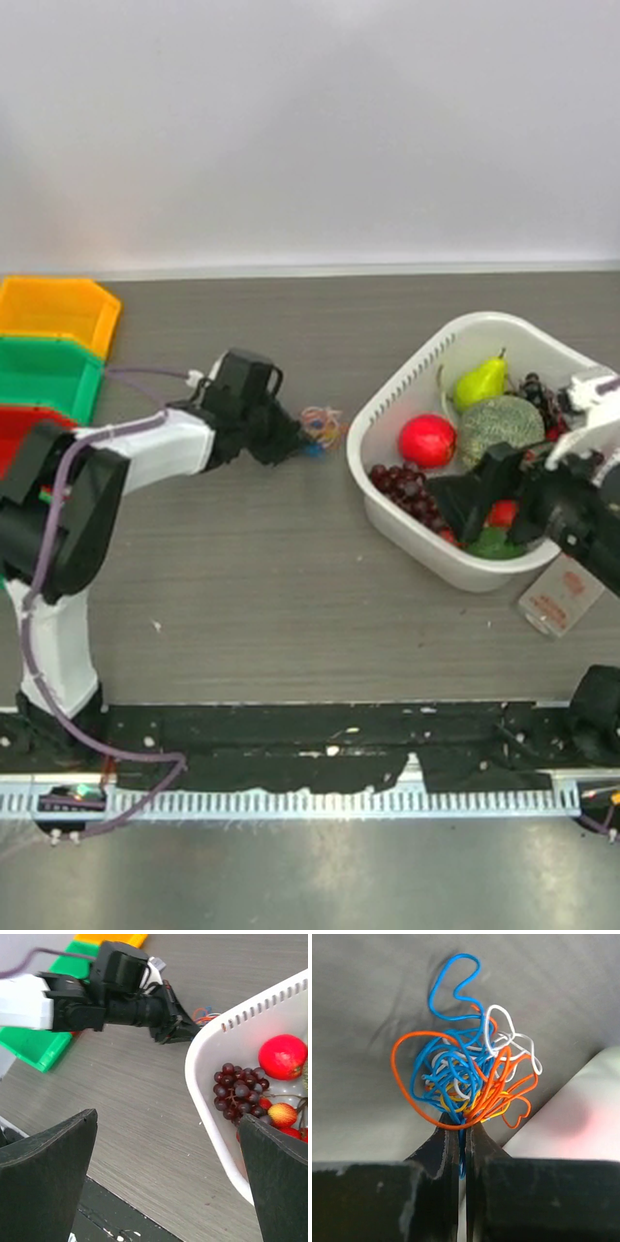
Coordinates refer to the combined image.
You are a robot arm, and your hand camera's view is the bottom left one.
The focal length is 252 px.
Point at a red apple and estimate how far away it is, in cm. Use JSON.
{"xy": [284, 1056], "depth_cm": 39.3}
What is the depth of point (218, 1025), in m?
0.370
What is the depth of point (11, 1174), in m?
0.071
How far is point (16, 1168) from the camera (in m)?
0.073
